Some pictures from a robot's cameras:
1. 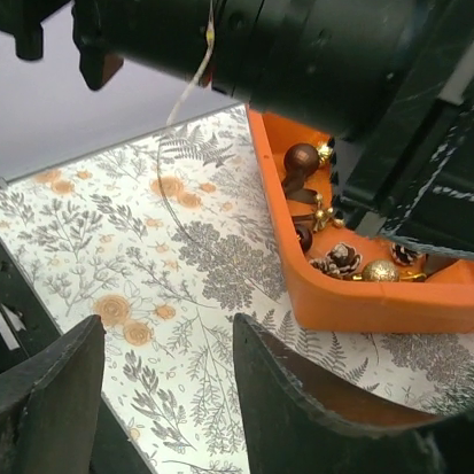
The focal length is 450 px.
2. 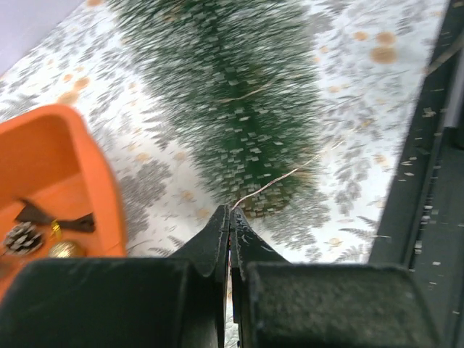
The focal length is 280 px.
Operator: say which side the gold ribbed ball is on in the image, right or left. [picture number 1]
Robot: Right.
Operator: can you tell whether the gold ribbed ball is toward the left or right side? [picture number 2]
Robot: Left.
